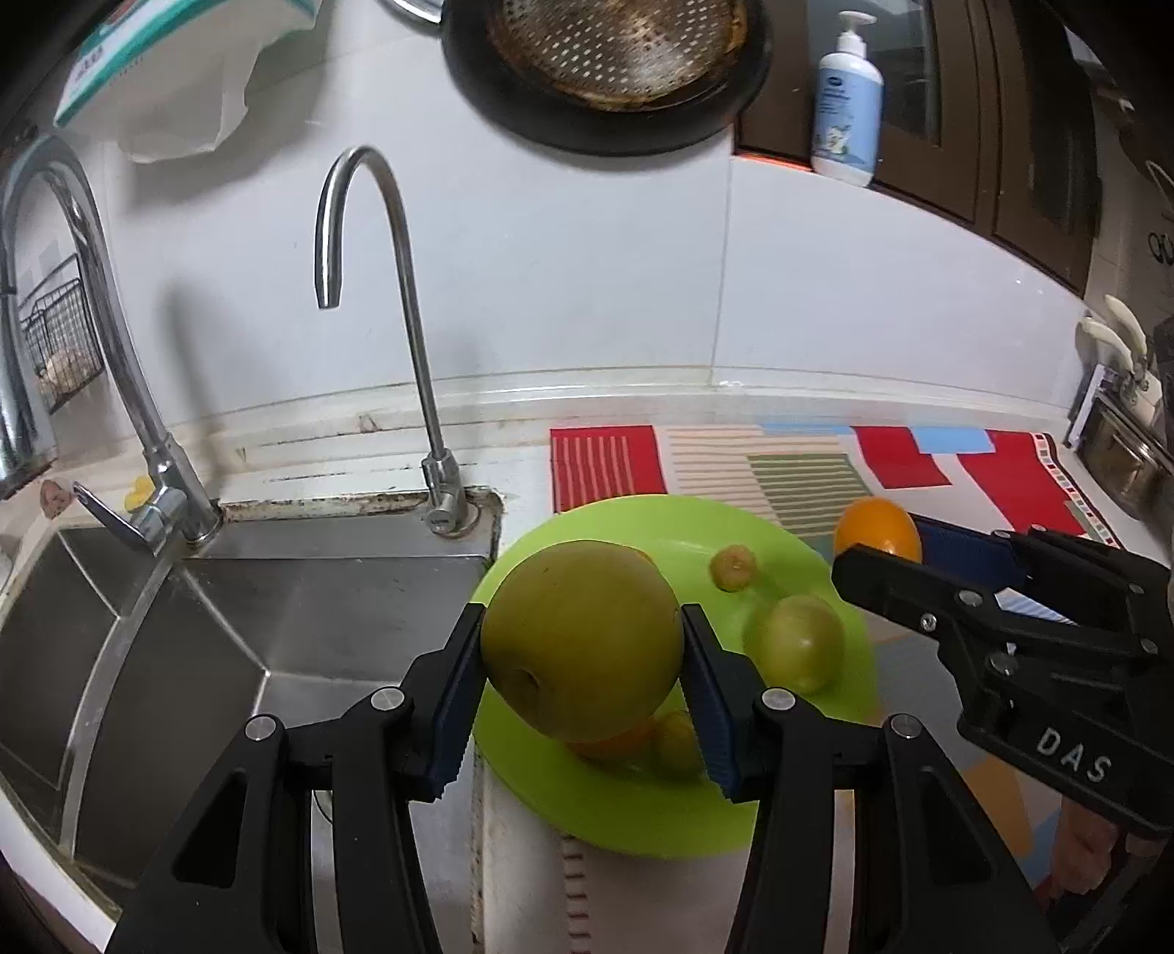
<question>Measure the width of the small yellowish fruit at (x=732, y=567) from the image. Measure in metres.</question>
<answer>Best guess: 0.029m.</answer>
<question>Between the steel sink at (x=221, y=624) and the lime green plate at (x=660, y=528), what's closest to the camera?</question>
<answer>That would be the lime green plate.</answer>
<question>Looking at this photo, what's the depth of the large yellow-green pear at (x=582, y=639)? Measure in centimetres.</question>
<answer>I'd say 8.9cm.</answer>
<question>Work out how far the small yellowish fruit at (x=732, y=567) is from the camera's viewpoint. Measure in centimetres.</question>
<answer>I'd say 24.8cm.</answer>
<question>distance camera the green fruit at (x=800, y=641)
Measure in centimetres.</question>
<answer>That's 18.5cm.</answer>
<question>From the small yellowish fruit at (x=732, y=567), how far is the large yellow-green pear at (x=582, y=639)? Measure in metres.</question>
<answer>Looks like 0.181m.</answer>
